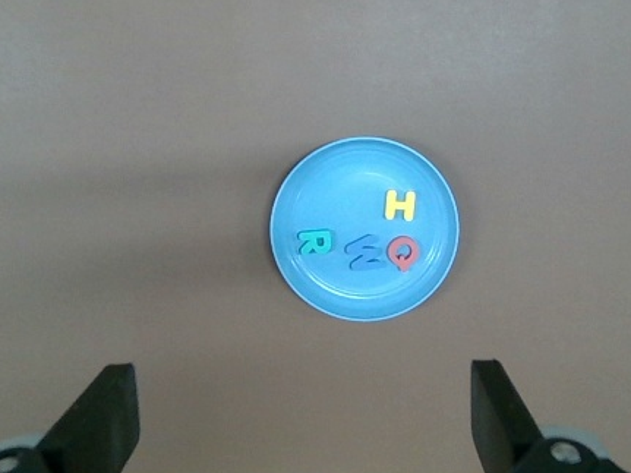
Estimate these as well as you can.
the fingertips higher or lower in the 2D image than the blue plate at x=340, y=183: Lower
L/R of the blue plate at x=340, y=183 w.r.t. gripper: Right
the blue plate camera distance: 61cm
